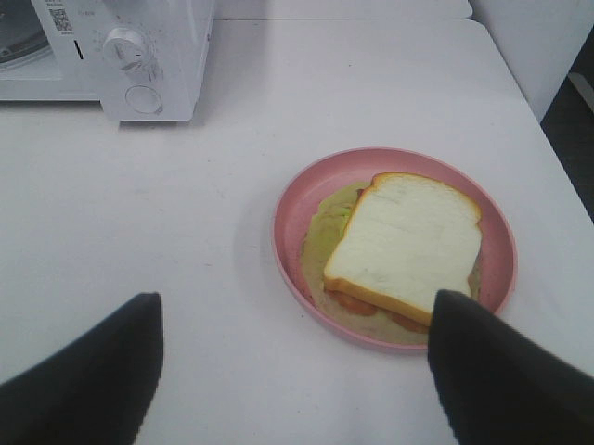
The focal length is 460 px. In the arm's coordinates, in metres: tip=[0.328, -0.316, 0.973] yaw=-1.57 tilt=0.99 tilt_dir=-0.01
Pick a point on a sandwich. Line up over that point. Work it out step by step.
Sandwich: pixel (404, 243)
Going straight down, the gripper lands: below the picture
Offset right in the picture ≈ 0.095 m
Offset up in the picture ≈ 0.147 m
Picture right, in the arm's axes = (cos(yaw), sin(yaw)) = (cos(-1.57), sin(-1.57)) = (0.001, -1.000)
Picture up, in the arm's axes = (-sin(yaw), cos(yaw)) = (1.000, 0.001)
Move = offset right × picture right + offset up × picture up = 0.095 × (0.001, -1.000) + 0.147 × (1.000, 0.001) = (0.147, -0.095) m
Target = tip + move = (0.328, -0.316) + (0.147, -0.095) = (0.475, -0.411) m
Distance to move = √(0.147² + (-0.095)²) = 0.175 m
Lined up to begin with (within 0.02 m)? 0.175 ≥ 0.02, so no
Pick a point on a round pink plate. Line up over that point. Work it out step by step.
Round pink plate: pixel (297, 213)
Going straight down, the gripper lands: below the picture
Offset right in the picture ≈ 0.012 m
Offset up in the picture ≈ 0.207 m
Picture right, in the arm's axes = (cos(yaw), sin(yaw)) = (cos(-1.57), sin(-1.57)) = (0.001, -1.000)
Picture up, in the arm's axes = (-sin(yaw), cos(yaw)) = (1.000, 0.001)
Move = offset right × picture right + offset up × picture up = 0.012 × (0.001, -1.000) + 0.207 × (1.000, 0.001) = (0.207, -0.012) m
Target = tip + move = (0.328, -0.316) + (0.207, -0.012) = (0.535, -0.328) m
Distance to move = √(0.207² + (-0.012)²) = 0.207 m
Lined up to begin with (within 0.02 m)? 0.207 ≥ 0.02, so no
